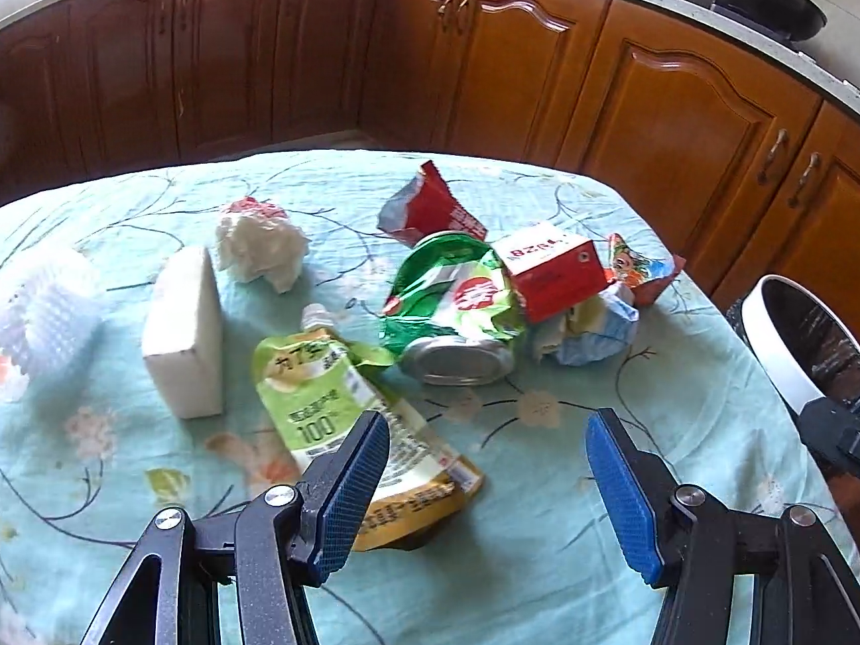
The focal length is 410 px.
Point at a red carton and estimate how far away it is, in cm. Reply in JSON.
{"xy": [553, 268], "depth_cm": 20.4}
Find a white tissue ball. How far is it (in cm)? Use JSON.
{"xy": [258, 245], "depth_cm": 19.8}
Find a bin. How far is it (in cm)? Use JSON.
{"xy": [815, 348], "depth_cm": 36.4}
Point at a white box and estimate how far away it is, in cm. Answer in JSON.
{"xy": [185, 335], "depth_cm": 13.5}
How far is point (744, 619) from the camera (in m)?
0.135
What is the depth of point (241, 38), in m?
0.865
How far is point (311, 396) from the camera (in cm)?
16.6
